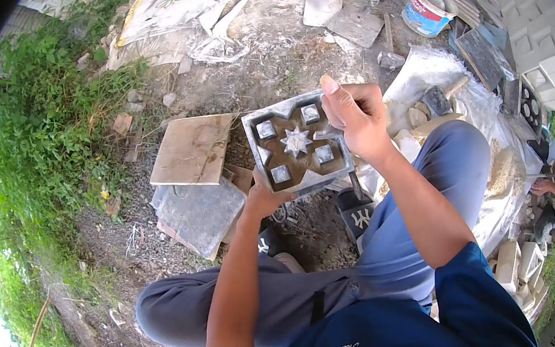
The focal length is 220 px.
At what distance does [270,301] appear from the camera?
376mm

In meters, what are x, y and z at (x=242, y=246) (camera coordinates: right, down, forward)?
(-0.066, 0.131, 0.376)

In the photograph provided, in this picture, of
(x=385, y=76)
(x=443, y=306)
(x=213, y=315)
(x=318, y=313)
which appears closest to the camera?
(x=443, y=306)

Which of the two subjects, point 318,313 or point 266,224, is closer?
point 318,313

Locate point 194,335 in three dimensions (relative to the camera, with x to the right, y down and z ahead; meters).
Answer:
(-0.147, 0.266, 0.270)

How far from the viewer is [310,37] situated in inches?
24.78

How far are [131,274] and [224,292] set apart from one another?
2.395 ft

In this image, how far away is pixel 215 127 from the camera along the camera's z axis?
2.175ft

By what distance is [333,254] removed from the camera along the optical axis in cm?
64.4

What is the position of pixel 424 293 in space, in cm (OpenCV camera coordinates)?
(31.4, 24.9, 33.1)

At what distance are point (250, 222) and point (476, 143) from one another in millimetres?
438

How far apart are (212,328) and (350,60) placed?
0.81 m

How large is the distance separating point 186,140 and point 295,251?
498mm

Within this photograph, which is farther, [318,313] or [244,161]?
[244,161]

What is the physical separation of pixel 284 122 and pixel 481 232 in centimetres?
88.0

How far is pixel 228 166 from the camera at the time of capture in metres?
0.66

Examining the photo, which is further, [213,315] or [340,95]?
[213,315]

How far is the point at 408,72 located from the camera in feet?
1.93

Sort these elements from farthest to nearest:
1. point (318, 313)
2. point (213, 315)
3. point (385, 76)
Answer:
point (385, 76)
point (318, 313)
point (213, 315)

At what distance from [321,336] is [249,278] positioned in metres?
0.16

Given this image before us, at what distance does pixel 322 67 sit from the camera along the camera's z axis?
0.66 metres

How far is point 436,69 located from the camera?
57.0 centimetres

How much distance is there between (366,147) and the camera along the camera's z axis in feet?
0.75
